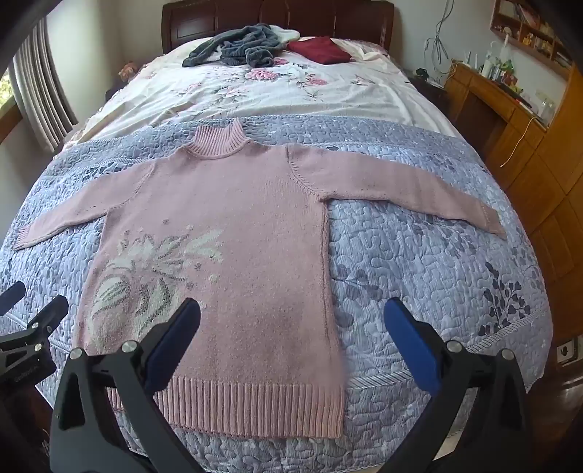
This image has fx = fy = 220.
> Quick one: depth of the point at [305, 362]? Answer in a sentence.
Along the camera's viewing axis, the point at [305, 362] is 252 mm out.
> Tell me the distance from the camera to the point at [189, 271]. Answer in a sentence.
The camera is separated from the point at [189, 271] by 312 mm.
> Depth estimate for the point at [142, 213], please. Answer in a sentence.
The picture puts the point at [142, 213] at a depth of 374 mm.
> Checking: how far is the point at [422, 107] from my camera right now? Answer in a sentence.
Looking through the camera, the point at [422, 107] is about 712 mm away.
> From this vantage point, how far off is the point at [298, 211]? Answer in a sentence.
From the viewpoint of this photo, the point at [298, 211] is 376 mm away.
> More than 300 mm between the camera and the point at [379, 81]? Write 1 for yes and 0 for no.
1
> Could you work out the distance between the point at [379, 81] and the point at [470, 131]? Answer in a sentence.
From the point at [379, 81] to the point at [470, 131] it is 1417 mm.
> Under 900 mm from the camera, the point at [470, 131]? Write 1 for yes and 0 for no.
0
